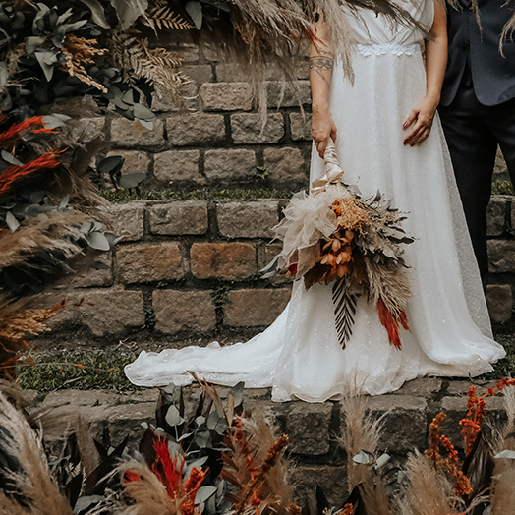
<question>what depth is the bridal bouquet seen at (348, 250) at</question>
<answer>3.87 m.</answer>
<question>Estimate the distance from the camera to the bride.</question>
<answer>4.27 m.</answer>
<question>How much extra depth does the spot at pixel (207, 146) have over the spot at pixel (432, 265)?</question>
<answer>0.68 m.</answer>
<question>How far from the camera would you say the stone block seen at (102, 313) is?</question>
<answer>4.69 m.</answer>
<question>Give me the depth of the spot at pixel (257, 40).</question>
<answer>2.38 m.</answer>
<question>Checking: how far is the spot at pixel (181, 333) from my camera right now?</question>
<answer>4.69 m.</answer>
